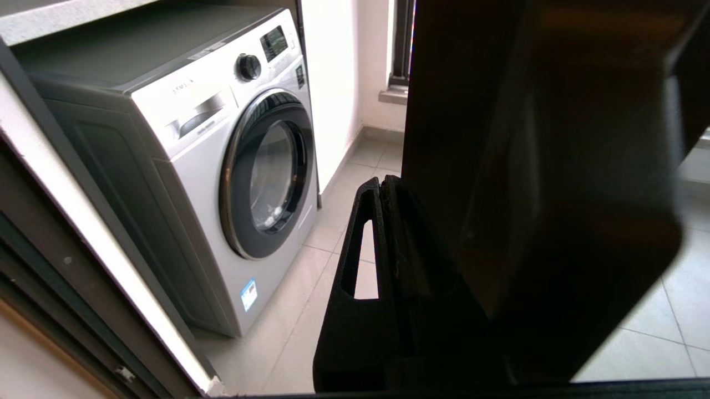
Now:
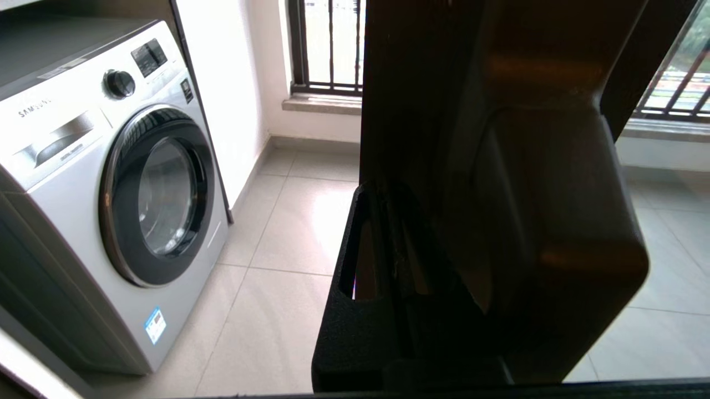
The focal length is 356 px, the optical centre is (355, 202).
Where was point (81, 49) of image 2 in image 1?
[220, 33]
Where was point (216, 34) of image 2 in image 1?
[329, 23]
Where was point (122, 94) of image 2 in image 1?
[250, 77]
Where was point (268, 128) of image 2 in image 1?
[361, 119]
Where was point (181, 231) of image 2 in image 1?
[278, 210]
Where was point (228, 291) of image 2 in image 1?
[311, 272]
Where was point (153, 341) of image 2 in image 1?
[245, 309]
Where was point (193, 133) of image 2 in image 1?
[301, 117]
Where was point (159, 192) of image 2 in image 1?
[263, 172]
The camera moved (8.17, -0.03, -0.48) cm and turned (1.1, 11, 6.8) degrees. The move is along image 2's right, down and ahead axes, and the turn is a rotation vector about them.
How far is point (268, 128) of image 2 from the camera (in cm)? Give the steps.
In image 1: (361, 119)
Lens distortion: small
Without the rotation = (361, 119) rotated by (-1.1, -11, -6.8) degrees = (283, 129)
Disparity in x = 283 - 268 = 15 px
Pixels from centre = 283 - 355 = -72 px
Depth = (focal length * move right - pixels from centre * move ahead) / disparity = (356 * 8.17 - (-72) * (-0.48)) / 15 = (2908.52 - 34.56) / 15 = 2873.96 / 15 = 191.6 cm
